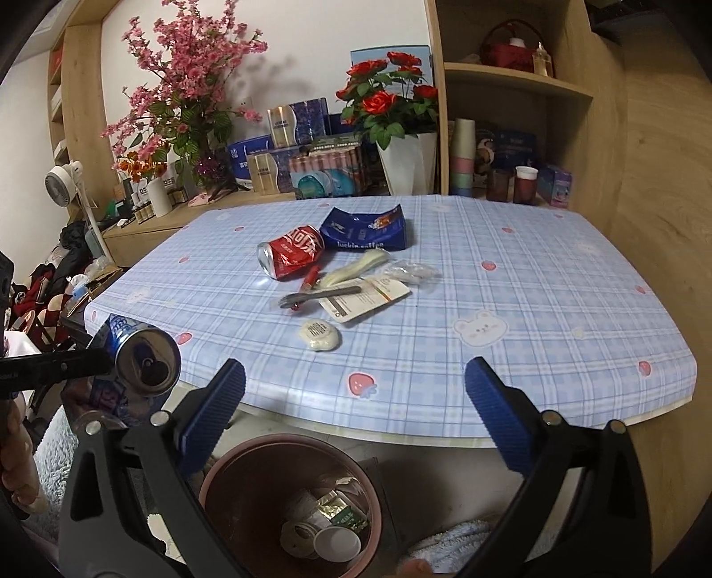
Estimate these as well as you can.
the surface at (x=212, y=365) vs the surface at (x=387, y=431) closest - the surface at (x=387, y=431)
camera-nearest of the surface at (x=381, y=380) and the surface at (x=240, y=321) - the surface at (x=381, y=380)
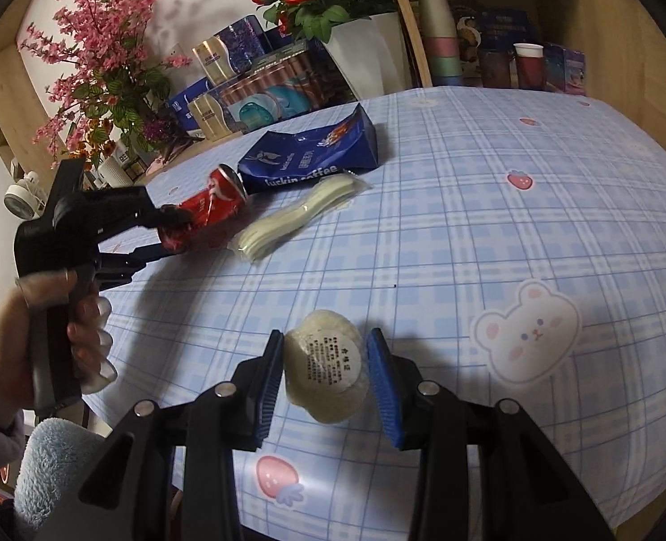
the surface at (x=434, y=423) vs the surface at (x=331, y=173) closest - the surface at (x=434, y=423)
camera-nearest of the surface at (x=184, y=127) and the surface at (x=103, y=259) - the surface at (x=103, y=259)
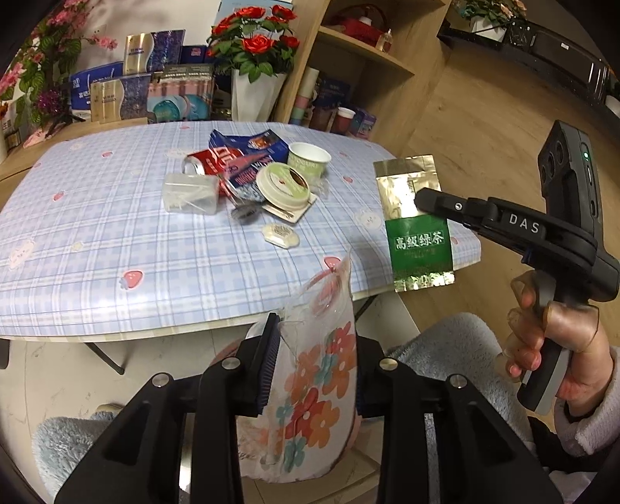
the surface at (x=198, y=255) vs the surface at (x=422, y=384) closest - the surface at (x=422, y=384)
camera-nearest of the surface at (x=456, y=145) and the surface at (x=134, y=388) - the surface at (x=134, y=388)
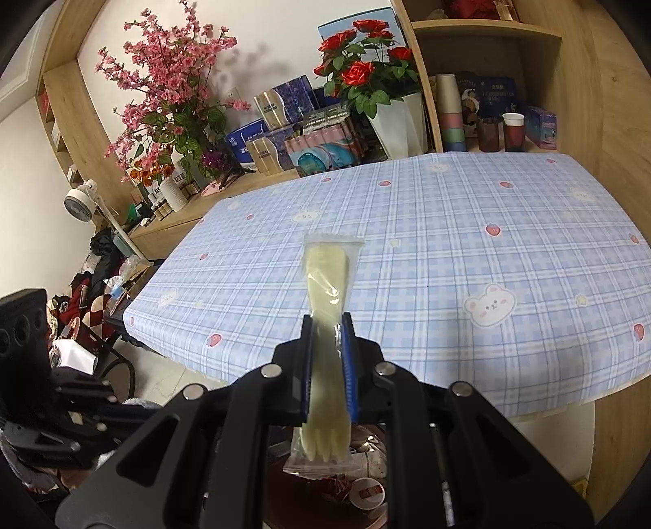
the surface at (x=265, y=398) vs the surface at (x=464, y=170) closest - the surface at (x=265, y=398)
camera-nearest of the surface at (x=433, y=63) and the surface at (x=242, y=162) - the surface at (x=433, y=63)
